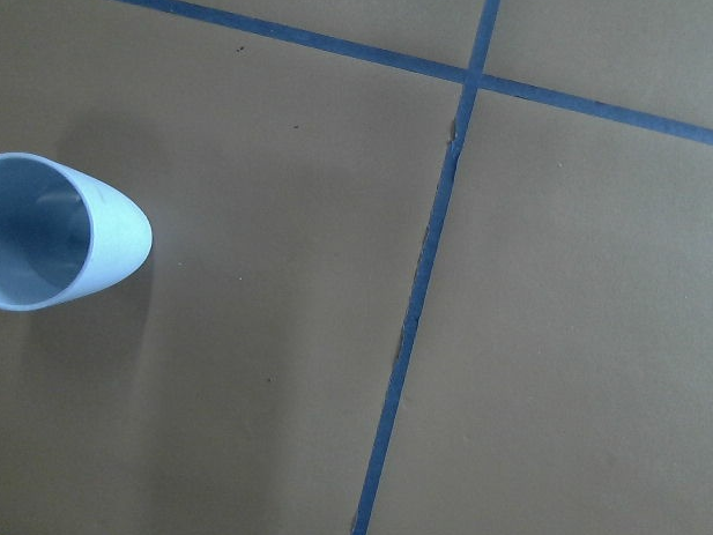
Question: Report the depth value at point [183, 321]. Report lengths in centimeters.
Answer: Approx. 37.4 cm

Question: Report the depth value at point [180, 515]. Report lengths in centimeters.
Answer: Approx. 37.9 cm

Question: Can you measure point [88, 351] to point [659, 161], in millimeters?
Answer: Approx. 416 mm

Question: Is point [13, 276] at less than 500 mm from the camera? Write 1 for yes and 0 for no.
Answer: 1

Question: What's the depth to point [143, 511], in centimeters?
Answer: Approx. 37.9 cm

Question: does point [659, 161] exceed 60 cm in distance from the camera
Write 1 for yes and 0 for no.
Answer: 0

